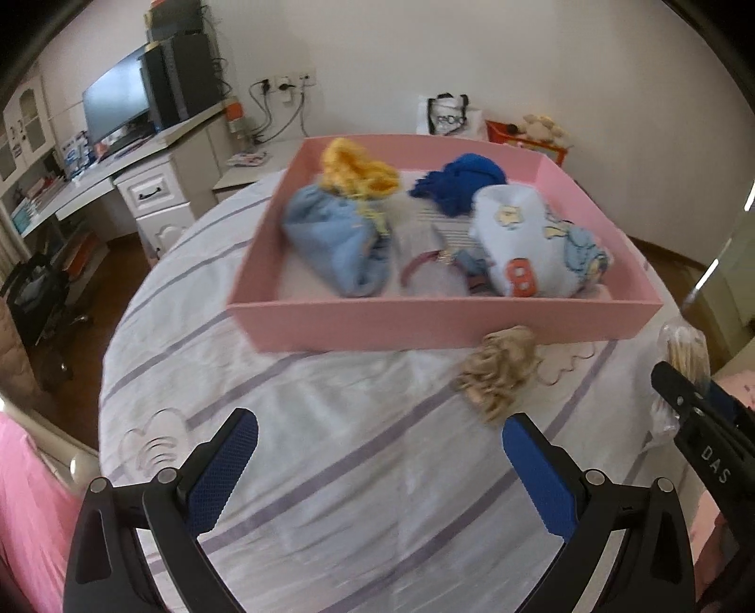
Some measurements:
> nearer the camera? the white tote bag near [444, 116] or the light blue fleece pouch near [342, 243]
The light blue fleece pouch, it seems.
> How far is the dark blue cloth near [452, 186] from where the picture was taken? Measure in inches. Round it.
Around 10 inches.
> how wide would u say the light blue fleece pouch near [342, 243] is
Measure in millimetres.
Roughly 55 millimetres.
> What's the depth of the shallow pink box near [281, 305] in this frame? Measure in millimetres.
Approximately 159 millimetres.
